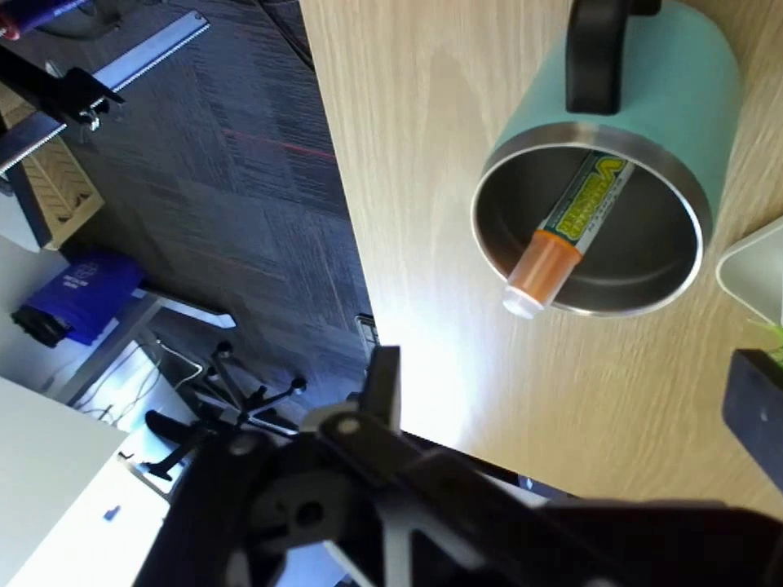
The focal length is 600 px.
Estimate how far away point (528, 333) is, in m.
0.480
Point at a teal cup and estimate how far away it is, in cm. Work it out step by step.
Location: (631, 96)
Edge pixels: (510, 119), (722, 189)
Span in the image = √((722 − 510)² + (189 − 119)²) = 223 px
Actual span ≈ 7.9 cm
Distance from the camera = focal length × actual span / span in the image = 600 × 7.9 / 223 = 21.3 cm
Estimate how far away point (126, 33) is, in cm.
143.7
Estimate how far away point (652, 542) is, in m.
0.088
